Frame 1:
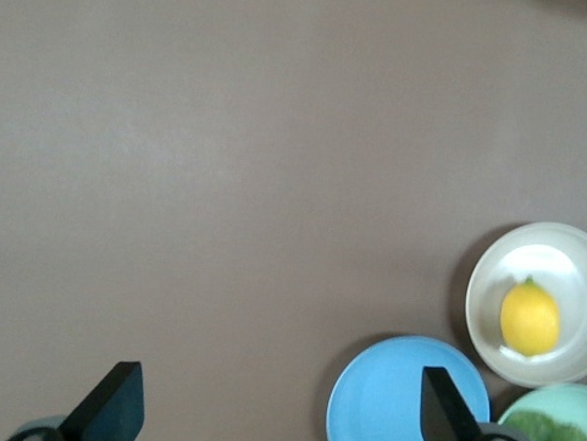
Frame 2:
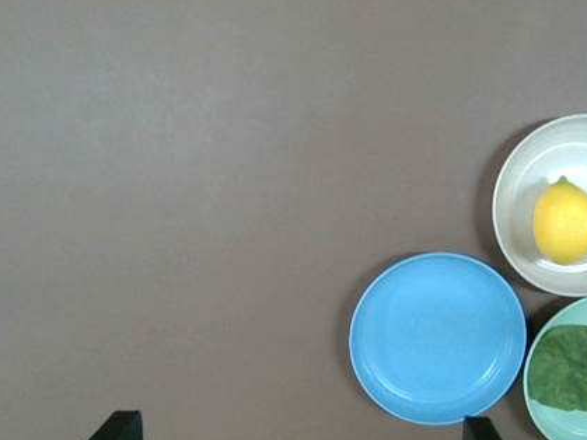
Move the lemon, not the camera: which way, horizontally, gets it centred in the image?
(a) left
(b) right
a
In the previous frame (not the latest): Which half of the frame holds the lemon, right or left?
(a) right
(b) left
a
